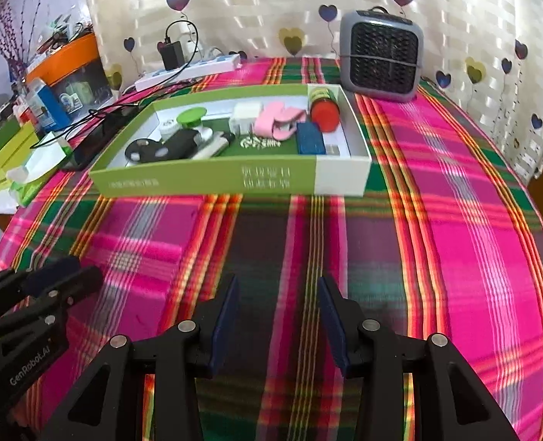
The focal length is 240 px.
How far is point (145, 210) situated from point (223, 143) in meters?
0.094

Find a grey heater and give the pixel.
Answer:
[381, 56]

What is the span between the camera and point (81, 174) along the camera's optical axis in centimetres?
23.6

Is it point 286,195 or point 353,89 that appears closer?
point 286,195

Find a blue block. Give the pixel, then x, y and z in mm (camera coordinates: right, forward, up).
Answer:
(309,139), at (32, 190, 69)

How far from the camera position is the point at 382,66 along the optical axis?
23.7 cm

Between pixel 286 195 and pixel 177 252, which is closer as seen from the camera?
pixel 177 252

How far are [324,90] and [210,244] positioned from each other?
19.7 cm

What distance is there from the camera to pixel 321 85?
9.11 inches

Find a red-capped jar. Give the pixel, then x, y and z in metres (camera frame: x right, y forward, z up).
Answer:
(324,107), at (0.050, 0.205, 0.108)

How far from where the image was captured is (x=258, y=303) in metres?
0.125

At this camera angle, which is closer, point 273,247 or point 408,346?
point 408,346

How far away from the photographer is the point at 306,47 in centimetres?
43.9

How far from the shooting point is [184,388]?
0.161 feet

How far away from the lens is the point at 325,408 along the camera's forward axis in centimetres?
8.5

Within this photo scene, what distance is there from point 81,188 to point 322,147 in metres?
0.275

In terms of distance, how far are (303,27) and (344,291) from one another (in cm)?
54.9

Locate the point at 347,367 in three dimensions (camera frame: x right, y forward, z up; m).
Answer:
(0.024, 0.062, -0.047)

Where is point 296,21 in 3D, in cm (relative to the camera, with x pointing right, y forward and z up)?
(5.4, 38.6, 44.6)

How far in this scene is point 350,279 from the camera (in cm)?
12.9
